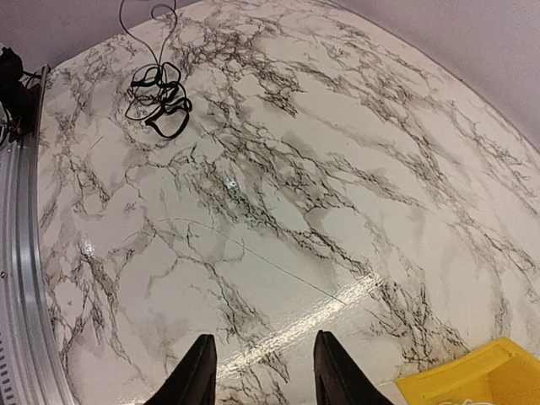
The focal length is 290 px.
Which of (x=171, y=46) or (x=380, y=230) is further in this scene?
(x=171, y=46)

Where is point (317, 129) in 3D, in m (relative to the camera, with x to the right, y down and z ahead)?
(0.069, -0.089, 0.357)

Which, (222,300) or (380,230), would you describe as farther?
(380,230)

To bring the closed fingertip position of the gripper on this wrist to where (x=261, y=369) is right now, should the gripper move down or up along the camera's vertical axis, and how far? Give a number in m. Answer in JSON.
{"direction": "down", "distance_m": 0.094}

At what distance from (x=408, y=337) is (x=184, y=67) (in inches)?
20.11

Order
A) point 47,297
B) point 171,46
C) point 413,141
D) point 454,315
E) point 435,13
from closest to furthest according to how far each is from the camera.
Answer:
point 454,315 < point 47,297 < point 413,141 < point 435,13 < point 171,46

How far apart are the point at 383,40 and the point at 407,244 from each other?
421mm

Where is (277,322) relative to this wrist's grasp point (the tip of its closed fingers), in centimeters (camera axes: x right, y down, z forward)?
(1.2, 5.7, 14.9)

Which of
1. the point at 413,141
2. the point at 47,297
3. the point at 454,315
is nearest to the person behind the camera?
the point at 454,315

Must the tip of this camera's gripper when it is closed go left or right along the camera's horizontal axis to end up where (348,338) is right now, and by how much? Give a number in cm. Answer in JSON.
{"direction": "right", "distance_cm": 7.5}

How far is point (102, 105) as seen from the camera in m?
0.43

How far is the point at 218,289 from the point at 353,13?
0.63 meters

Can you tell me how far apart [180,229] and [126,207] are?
8.0 centimetres

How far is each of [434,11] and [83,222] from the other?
0.66 m

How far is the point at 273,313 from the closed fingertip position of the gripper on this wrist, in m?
0.16

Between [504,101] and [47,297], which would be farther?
[504,101]

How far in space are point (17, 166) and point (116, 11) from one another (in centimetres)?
49.6

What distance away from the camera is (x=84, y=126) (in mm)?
410

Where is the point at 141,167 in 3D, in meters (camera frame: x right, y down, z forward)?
(-0.155, -0.041, 0.348)

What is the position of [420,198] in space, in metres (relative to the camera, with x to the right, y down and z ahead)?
(0.177, -0.001, 0.294)

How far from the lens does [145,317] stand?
251mm

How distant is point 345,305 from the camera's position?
0.805ft

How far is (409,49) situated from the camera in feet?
1.50

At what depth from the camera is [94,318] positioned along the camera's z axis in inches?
9.89

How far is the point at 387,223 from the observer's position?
0.928 ft

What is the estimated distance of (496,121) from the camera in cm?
35.1

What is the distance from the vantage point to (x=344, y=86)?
401mm
